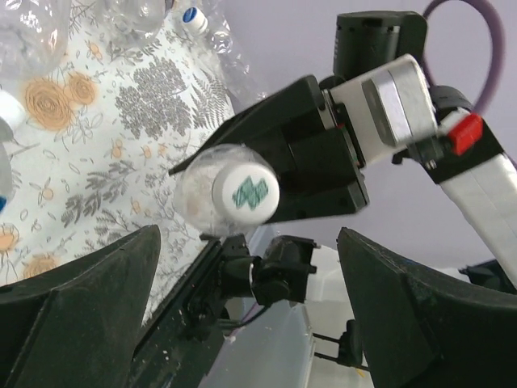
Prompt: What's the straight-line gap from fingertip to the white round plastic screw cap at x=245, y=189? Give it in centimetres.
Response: About 2.2 cm straight-line.

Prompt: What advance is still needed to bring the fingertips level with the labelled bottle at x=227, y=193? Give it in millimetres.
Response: 12 mm ahead.

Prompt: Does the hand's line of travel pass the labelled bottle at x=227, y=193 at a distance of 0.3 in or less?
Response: no

